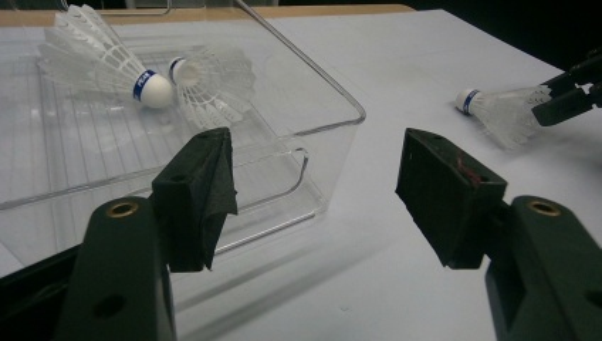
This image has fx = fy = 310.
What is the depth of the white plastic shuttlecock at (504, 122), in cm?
30.4
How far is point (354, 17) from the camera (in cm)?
52.9
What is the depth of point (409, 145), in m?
0.10
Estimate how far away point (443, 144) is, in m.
0.10
